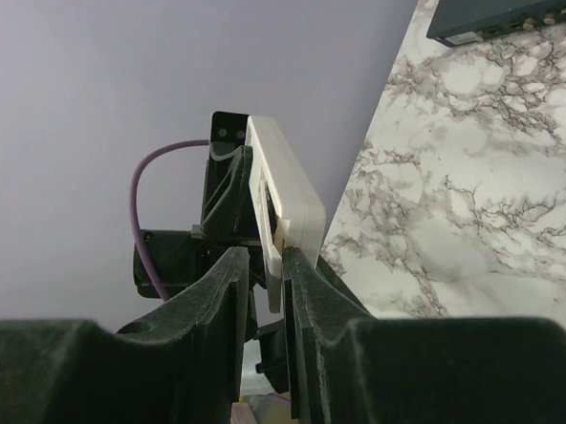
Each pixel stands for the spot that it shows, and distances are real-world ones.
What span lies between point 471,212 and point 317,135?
1.194 ft

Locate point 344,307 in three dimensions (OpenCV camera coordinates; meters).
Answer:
(0.014, 0.022, 0.085)

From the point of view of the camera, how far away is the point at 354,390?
0.04 m

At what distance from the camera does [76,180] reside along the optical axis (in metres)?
0.64

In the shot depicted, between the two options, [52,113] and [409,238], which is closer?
[409,238]

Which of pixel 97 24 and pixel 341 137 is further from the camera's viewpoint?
pixel 341 137

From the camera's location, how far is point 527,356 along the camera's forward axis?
3.2cm

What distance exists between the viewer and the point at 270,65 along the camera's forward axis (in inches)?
26.06

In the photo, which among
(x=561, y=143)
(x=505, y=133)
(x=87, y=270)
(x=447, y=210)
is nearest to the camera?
(x=561, y=143)

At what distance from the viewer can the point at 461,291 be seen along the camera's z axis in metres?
0.41

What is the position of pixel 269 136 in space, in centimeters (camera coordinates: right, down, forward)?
(-0.8, -4.6, 22.5)

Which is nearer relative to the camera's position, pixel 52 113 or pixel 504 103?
pixel 504 103

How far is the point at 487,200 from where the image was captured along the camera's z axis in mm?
409

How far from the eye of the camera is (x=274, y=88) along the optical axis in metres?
0.68

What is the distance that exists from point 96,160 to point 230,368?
0.62 metres

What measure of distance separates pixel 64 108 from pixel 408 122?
55.2cm

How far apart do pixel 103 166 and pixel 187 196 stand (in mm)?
152

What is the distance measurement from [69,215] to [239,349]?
25.21 inches

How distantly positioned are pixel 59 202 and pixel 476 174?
2.132 feet

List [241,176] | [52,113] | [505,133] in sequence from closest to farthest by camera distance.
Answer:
[241,176], [505,133], [52,113]

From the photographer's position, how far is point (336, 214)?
0.72m

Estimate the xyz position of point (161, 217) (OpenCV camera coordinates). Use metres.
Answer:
(-0.227, 0.010, 0.698)

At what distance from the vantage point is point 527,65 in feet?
1.33
